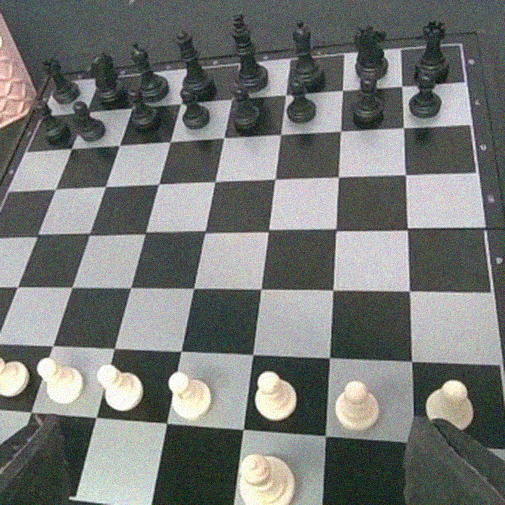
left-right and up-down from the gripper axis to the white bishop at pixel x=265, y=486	right by 12 mm / down by 85 mm
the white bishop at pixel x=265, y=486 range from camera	196 mm
